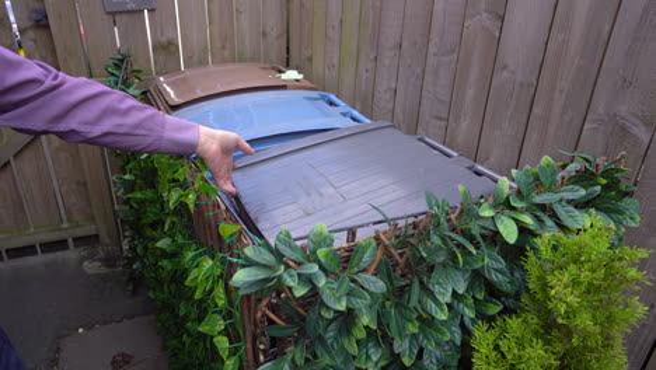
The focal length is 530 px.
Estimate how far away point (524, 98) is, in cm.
139.9
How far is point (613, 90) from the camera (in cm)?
118.3
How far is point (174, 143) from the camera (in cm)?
116.2
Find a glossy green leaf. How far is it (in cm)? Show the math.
Position in the image: (251, 275)
Endpoints: (230, 281), (275, 272)
Size in the image = √((275 - 230)² + (281 - 272)²) = 46 px
True size ≈ 7.6 cm
Distance = focal length · true size / size in the image = 530 · 7.6 / 46 = 87.6 cm
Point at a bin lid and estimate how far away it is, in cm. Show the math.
Position in the image: (348, 181)
Endpoints: (222, 195), (474, 164)
Size in the image = √((474 - 222)² + (195 - 164)²) = 254 px
True size ≈ 60.2 cm
Distance = focal length · true size / size in the image = 530 · 60.2 / 254 = 125.6 cm
